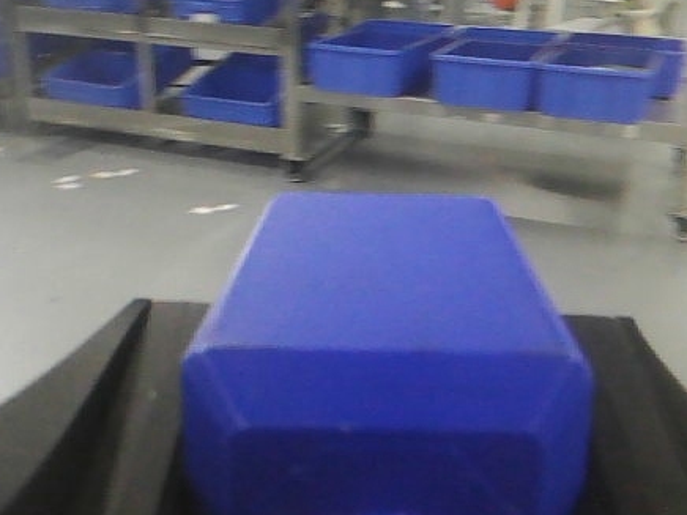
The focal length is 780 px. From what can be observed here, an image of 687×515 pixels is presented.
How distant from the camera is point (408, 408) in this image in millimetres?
79

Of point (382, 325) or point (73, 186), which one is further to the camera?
point (73, 186)

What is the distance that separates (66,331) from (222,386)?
2.088 m

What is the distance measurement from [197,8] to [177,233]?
824 millimetres

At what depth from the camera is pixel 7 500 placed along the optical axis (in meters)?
0.069

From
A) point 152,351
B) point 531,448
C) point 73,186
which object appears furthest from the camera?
point 73,186

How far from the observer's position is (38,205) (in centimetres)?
267.2

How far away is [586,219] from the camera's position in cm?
255.9

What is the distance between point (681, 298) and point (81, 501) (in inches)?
89.71

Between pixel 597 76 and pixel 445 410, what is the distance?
2.297 m

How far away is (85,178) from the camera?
9.271 ft

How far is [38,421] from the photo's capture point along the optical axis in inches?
3.25

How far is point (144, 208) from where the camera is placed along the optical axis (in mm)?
2641

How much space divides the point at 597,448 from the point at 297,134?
271.4cm

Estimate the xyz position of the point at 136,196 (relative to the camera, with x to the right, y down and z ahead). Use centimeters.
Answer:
(-72.2, -21.5, 273.1)

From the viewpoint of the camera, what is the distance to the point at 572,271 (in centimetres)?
228.2

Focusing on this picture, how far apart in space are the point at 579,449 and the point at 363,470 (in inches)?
0.92

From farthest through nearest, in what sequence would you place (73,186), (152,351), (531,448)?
(73,186) → (152,351) → (531,448)

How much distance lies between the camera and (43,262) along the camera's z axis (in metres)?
2.352

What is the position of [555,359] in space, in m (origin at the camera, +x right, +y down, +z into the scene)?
(0.022, 0.011, 0.082)

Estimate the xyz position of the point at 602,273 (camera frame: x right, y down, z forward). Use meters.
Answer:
(0.752, 0.045, 2.267)

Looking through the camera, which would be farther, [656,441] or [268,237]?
[268,237]

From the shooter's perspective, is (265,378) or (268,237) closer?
(265,378)
